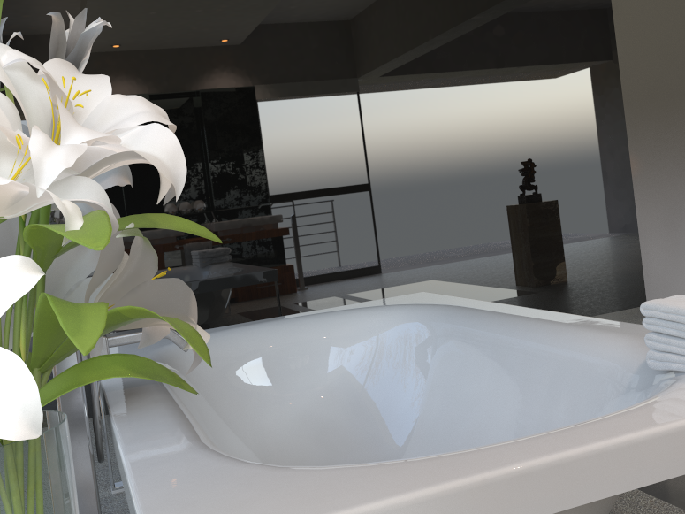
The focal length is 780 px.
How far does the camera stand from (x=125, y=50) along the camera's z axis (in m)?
3.95

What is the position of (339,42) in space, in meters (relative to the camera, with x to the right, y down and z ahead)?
(-0.01, -1.20, 4.34)

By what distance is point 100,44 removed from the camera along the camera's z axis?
3.91m

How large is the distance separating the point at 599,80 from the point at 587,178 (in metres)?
0.63

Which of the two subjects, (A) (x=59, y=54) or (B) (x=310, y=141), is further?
(B) (x=310, y=141)

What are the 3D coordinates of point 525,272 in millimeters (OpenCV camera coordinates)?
(1112, 95, 4782)

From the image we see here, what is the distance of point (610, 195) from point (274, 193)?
2.20 metres

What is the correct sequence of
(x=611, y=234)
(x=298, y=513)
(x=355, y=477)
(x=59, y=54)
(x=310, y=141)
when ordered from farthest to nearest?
1. (x=611, y=234)
2. (x=310, y=141)
3. (x=355, y=477)
4. (x=298, y=513)
5. (x=59, y=54)

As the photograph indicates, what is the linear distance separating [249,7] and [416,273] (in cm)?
175

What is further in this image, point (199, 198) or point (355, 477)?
point (199, 198)

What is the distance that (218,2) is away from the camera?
162 inches

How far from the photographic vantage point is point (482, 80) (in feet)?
15.3

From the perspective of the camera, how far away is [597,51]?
4.93 meters

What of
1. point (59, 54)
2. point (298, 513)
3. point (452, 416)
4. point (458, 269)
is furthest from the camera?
point (458, 269)

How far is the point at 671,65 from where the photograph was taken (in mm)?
5126

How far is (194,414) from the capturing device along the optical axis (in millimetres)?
2497

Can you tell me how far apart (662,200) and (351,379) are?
3161 millimetres

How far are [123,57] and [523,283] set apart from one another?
2646mm

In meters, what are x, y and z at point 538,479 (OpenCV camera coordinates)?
(0.29, 0.33, 1.17)

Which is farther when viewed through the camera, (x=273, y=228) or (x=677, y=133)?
(x=677, y=133)

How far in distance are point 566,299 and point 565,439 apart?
3.78 meters

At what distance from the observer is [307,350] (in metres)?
2.88

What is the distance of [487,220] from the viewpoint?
15.4 ft
